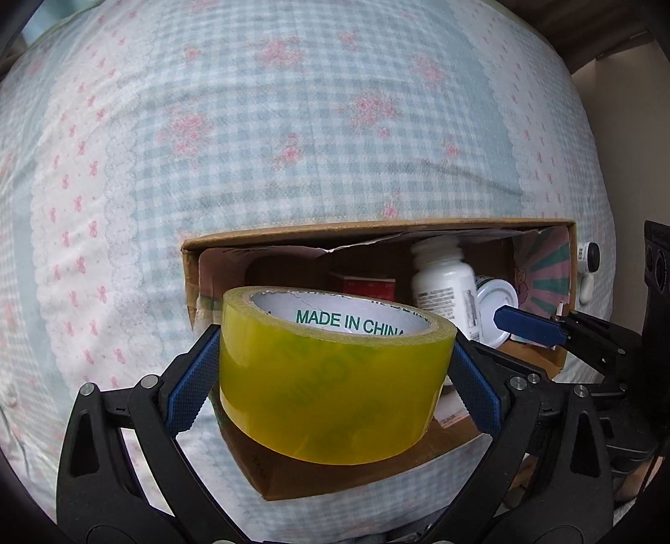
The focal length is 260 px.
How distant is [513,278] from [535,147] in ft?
0.685

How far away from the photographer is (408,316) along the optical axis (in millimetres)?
128

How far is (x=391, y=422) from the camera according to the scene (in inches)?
2.75

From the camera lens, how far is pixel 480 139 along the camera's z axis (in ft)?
0.814

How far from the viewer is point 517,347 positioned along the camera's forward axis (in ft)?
0.785

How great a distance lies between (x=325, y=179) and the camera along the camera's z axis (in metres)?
0.208

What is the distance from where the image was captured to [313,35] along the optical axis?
0.647ft

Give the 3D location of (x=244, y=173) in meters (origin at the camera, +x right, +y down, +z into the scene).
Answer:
(-0.073, -0.068, 0.193)

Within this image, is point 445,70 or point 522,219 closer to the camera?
point 522,219

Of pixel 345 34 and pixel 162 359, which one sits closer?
pixel 162 359

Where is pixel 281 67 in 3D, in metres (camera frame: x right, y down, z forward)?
(-0.051, -0.180, 0.193)

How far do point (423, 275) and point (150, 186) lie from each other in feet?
0.773

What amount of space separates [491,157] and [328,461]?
32.5cm

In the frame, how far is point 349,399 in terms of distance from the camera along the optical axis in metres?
0.066

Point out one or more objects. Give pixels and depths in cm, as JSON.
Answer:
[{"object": "open cardboard box", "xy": [377, 228], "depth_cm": 11.8}]

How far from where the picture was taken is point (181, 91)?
0.567ft

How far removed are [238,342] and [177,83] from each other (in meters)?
0.247

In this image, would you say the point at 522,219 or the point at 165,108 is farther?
the point at 165,108
